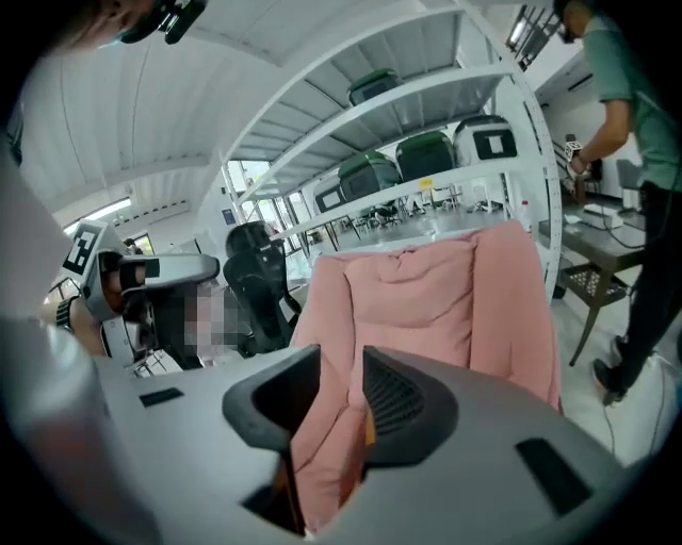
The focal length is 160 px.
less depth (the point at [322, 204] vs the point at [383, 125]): point at [383, 125]
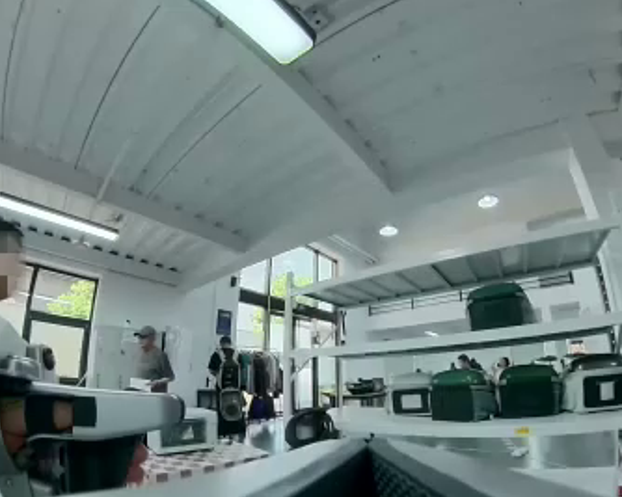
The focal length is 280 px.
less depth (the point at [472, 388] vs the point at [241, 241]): point at [472, 388]
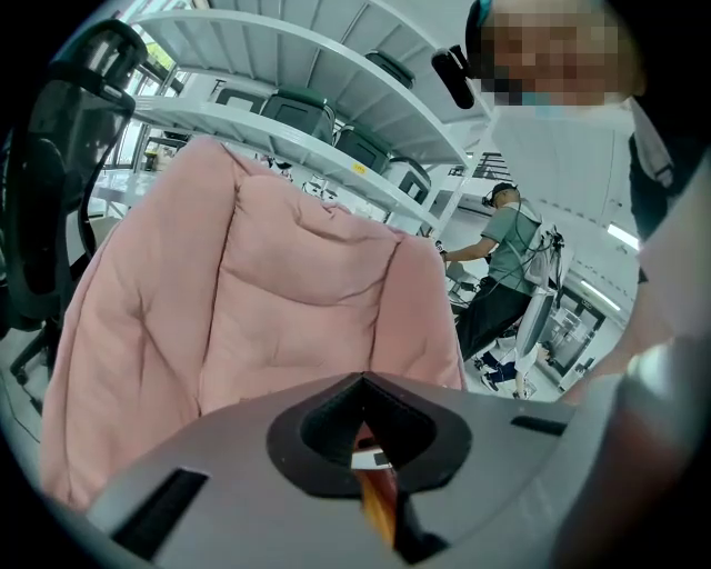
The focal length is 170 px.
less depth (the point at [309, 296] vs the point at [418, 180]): point at [309, 296]
